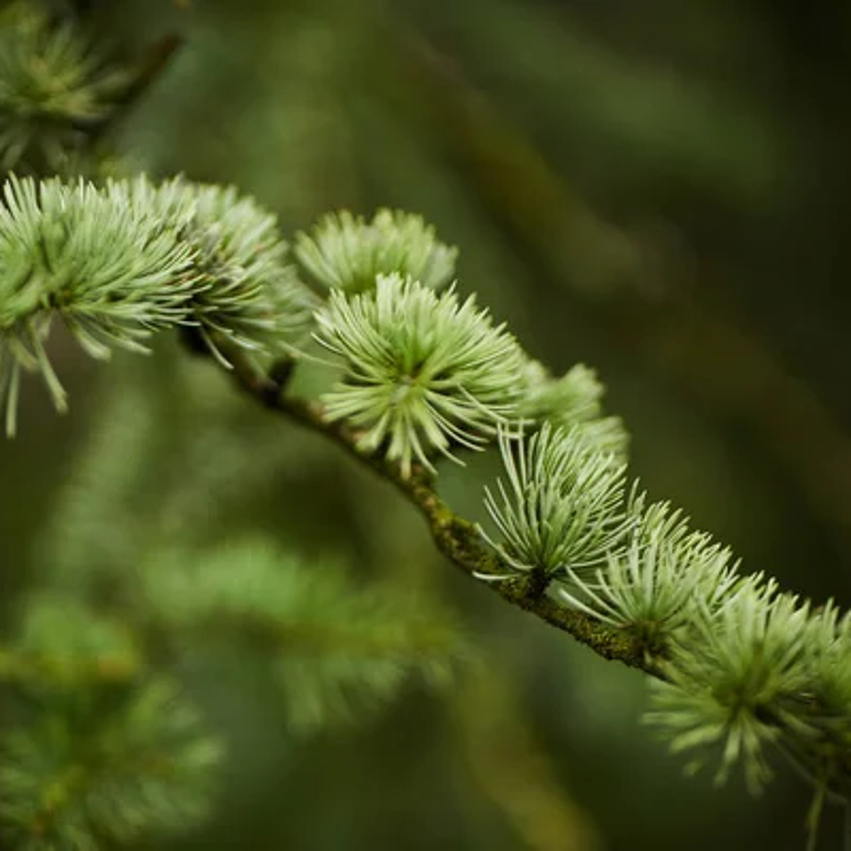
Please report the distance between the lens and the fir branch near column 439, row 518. It's about 35.1 cm away.
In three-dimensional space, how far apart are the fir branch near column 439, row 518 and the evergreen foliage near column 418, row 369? ~3.4 cm
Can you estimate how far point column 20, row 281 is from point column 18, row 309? Just about 0.8 cm.
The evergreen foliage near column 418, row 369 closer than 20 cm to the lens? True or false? false
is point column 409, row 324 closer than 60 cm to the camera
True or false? true
